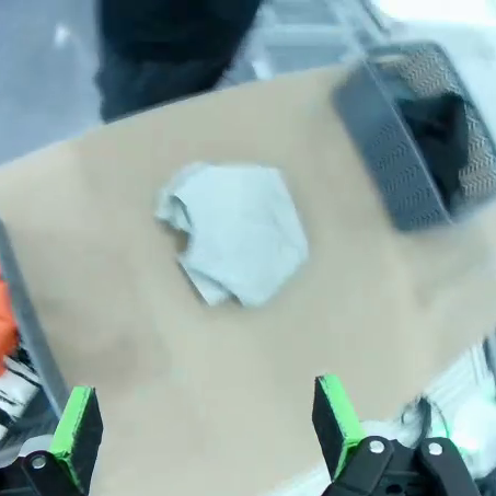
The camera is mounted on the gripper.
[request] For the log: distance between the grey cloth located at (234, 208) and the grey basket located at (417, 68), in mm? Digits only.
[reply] 490
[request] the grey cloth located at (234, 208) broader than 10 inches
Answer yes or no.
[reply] no
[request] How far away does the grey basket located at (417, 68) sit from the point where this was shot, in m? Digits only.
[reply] 0.611
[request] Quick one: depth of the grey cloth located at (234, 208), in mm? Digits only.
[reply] 492
